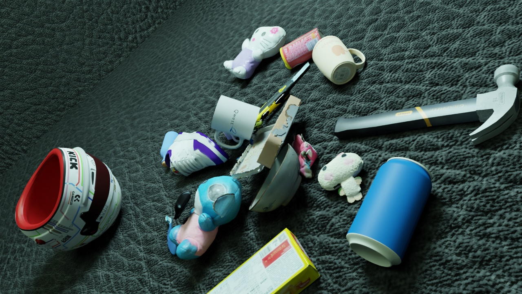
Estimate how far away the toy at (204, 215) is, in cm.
76.4
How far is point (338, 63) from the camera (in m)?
0.849
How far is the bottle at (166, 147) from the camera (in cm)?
113.9
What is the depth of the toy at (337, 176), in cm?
67.2
